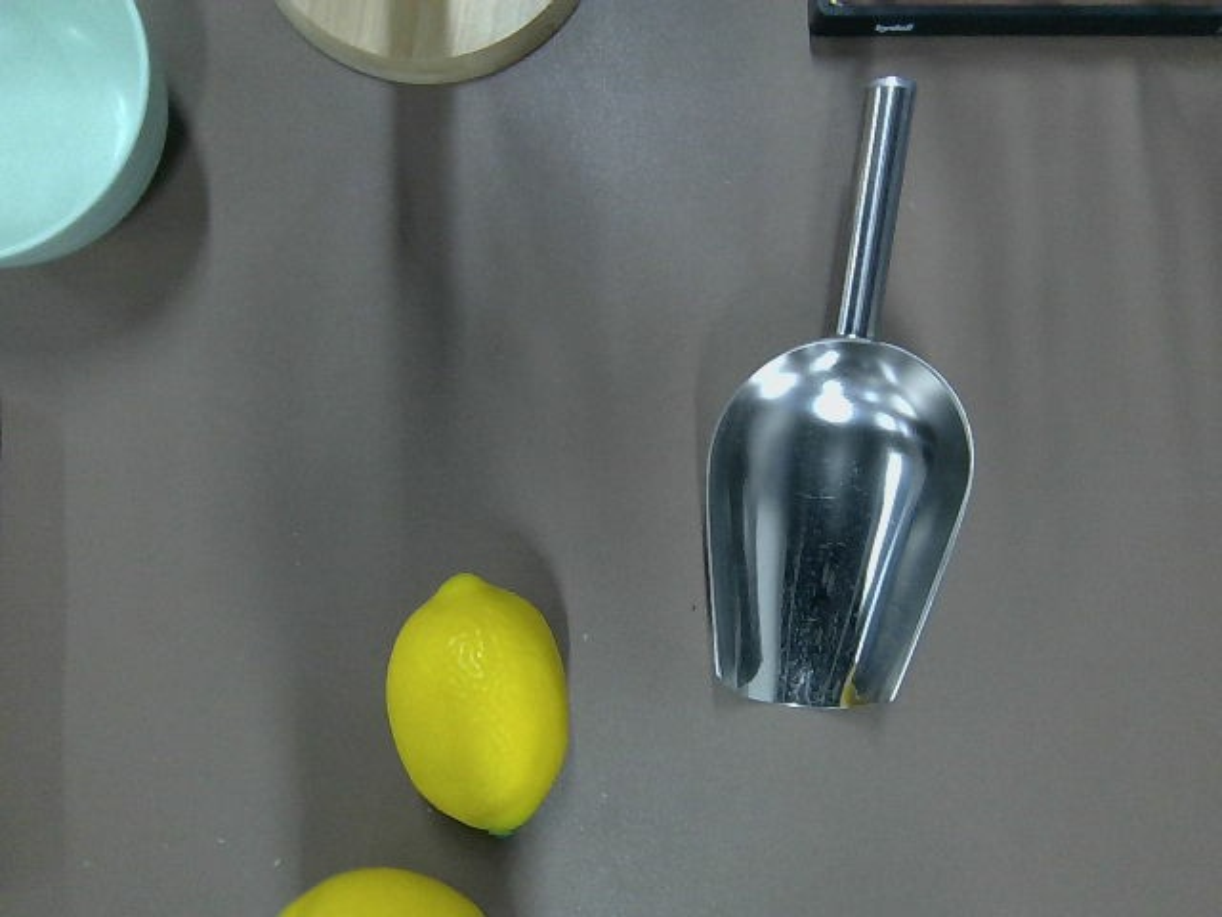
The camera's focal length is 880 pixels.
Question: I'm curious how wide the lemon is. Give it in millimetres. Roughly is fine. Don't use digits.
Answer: Seventy millimetres.

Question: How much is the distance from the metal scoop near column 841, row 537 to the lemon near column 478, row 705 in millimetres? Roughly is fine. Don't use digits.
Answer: One hundred forty-six millimetres.

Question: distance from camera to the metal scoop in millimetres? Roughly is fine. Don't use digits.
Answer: Three hundred thirty-three millimetres.

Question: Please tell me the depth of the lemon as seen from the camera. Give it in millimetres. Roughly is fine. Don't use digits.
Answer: Two hundred ninety-nine millimetres.

